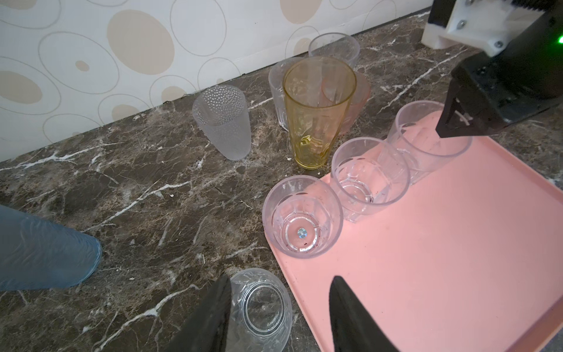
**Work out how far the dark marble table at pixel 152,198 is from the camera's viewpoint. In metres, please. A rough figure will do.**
0.33 metres.

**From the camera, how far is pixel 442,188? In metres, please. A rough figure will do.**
0.30 metres.

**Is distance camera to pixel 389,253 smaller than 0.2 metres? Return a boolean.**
False

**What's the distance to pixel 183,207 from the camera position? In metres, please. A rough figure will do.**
0.32 metres.

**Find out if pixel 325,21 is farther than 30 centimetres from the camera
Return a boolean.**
True

